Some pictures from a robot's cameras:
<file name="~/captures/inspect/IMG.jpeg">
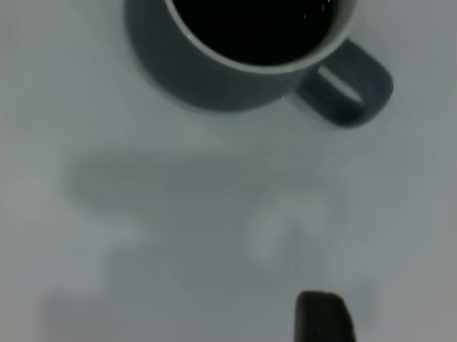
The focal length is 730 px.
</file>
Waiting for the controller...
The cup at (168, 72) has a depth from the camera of 342 mm.
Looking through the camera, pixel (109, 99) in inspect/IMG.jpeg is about 356 mm away.
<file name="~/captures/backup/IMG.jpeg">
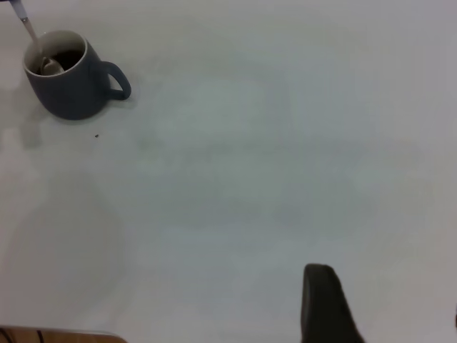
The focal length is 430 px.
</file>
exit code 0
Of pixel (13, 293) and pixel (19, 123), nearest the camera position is pixel (13, 293).
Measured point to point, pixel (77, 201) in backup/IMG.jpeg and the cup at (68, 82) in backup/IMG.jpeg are 147 mm apart.
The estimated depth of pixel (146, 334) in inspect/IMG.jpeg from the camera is 353 mm.
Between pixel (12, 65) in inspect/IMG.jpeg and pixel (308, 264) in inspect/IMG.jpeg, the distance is 177 mm.
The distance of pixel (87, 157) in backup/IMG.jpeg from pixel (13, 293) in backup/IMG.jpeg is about 183 mm.
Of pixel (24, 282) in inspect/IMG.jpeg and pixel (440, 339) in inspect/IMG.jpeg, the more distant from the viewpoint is pixel (440, 339) in inspect/IMG.jpeg.
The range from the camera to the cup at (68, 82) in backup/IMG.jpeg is 534 mm.
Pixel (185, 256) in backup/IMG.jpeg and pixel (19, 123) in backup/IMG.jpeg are 306 mm apart.
